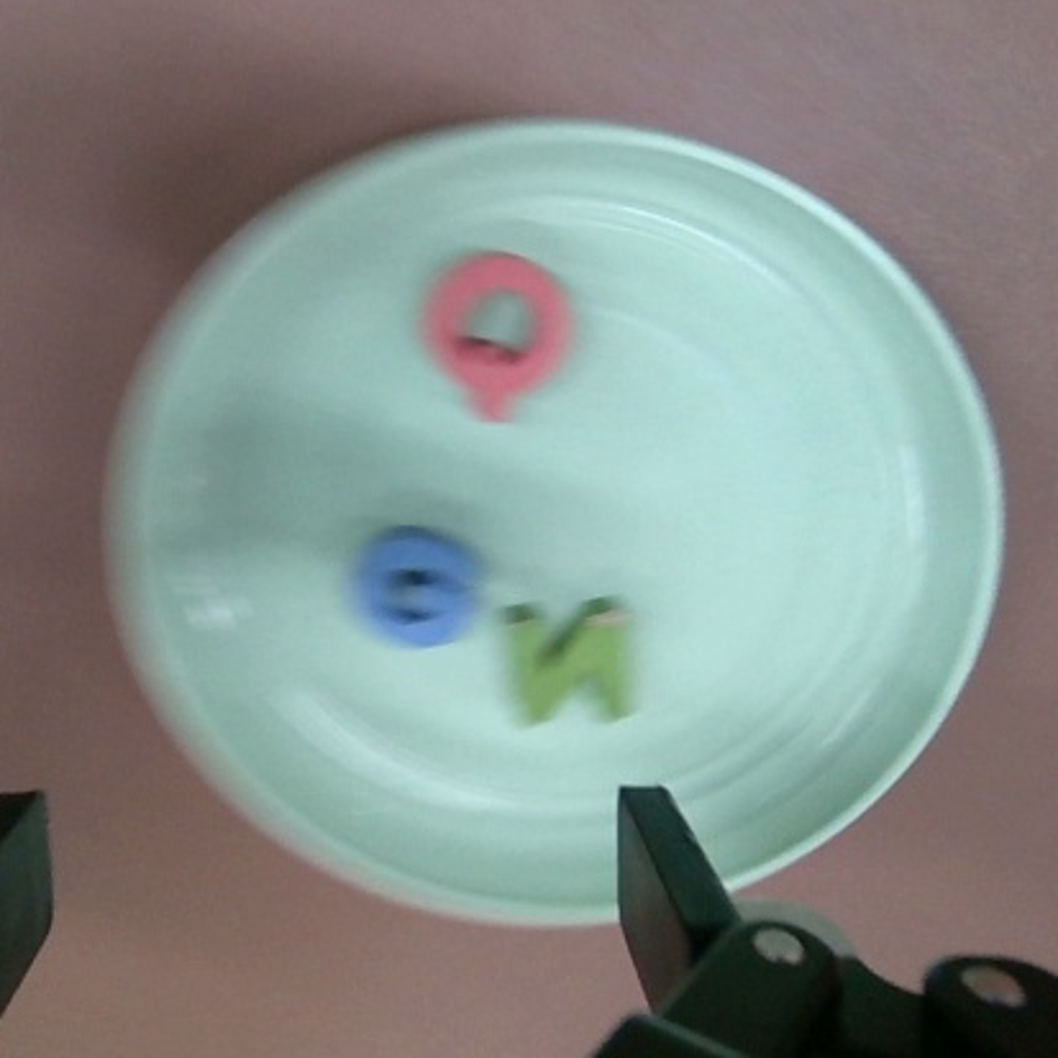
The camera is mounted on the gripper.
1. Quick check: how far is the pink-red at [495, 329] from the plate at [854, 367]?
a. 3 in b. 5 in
a. 3 in
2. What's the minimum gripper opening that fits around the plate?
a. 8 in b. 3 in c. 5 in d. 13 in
a. 8 in
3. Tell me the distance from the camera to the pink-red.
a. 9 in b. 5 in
a. 9 in
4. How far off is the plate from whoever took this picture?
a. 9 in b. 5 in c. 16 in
a. 9 in
